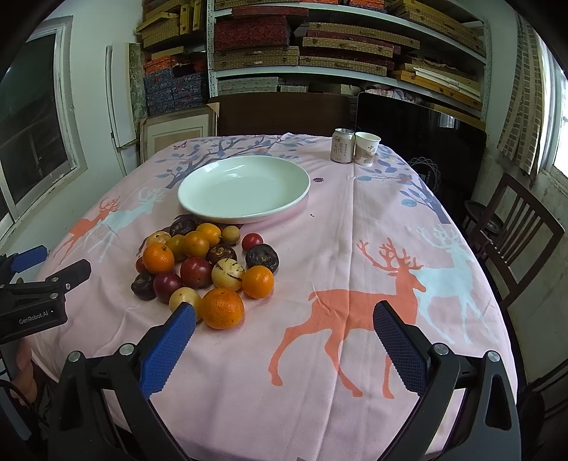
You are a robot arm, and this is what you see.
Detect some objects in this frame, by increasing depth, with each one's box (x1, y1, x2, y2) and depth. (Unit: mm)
orange fruit: [199, 288, 245, 329], 197 mm
pale yellow fruit: [169, 287, 201, 320], 213 mm
dark purple wrinkled fruit: [131, 273, 156, 301], 231 mm
orange fruit: [241, 266, 274, 299], 236 mm
pale yellow fruit: [211, 258, 245, 291], 239 mm
orange fruit: [142, 243, 175, 274], 243 mm
orange fruit: [183, 231, 210, 257], 267 mm
dark purple wrinkled fruit: [245, 244, 279, 273], 275 mm
dark purple wrinkled fruit: [206, 244, 237, 265], 280 mm
orange fruit: [166, 234, 186, 260], 282 mm
orange fruit: [145, 231, 171, 246], 289 mm
red cherry tomato: [241, 233, 263, 251], 296 mm
orange fruit: [196, 223, 222, 246], 300 mm
dark purple wrinkled fruit: [169, 215, 200, 237], 327 mm
large white plate: [178, 156, 310, 223], 431 mm
paper cup: [354, 132, 381, 166], 506 mm
beverage can: [330, 128, 355, 164], 522 mm
picture frame: [140, 104, 218, 163], 1223 mm

